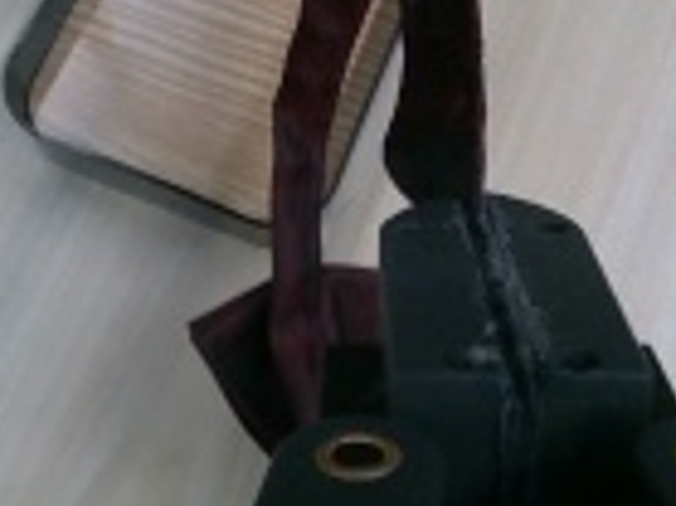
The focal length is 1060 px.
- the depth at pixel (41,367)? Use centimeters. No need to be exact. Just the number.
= 31
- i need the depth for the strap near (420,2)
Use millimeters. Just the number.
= 127
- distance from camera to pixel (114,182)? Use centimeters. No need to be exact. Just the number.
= 31
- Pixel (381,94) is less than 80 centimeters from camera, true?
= yes
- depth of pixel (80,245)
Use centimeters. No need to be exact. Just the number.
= 32
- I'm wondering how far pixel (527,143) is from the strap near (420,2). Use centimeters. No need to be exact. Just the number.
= 21
